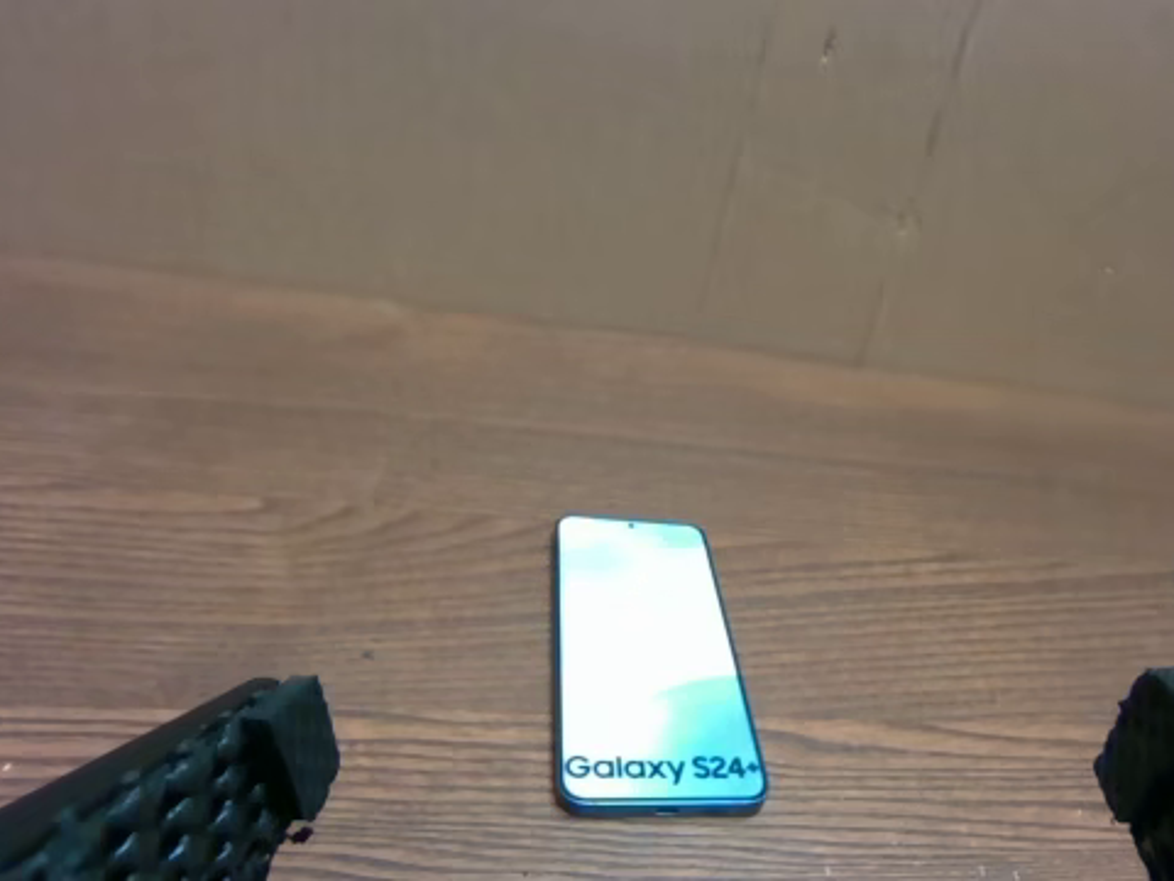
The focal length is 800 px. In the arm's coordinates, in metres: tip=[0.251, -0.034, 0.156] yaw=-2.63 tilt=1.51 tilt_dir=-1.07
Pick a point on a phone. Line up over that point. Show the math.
Phone: at (656, 750)
Going straight down, the gripper lands: below the picture
Offset right in the picture ≈ 0.025 m
Offset up in the picture ≈ 0.126 m
Picture right, in the arm's axes = (cos(yaw), sin(yaw)) = (cos(-2.63), sin(-2.63)) = (-0.872, -0.490)
Picture up, in the arm's axes = (-sin(yaw), cos(yaw)) = (0.490, -0.872)
Move = offset right × picture right + offset up × picture up = 0.025 × (-0.872, -0.490) + 0.126 × (0.490, -0.872) = (0.040, -0.122) m
Goal = tip + move = (0.251, -0.034) + (0.040, -0.122) = (0.291, -0.156) m
Length of the move = √(0.040² + (-0.122)²) = 0.128 m
Lined up already (within 0.02 m)? 0.128 ≥ 0.02, so no
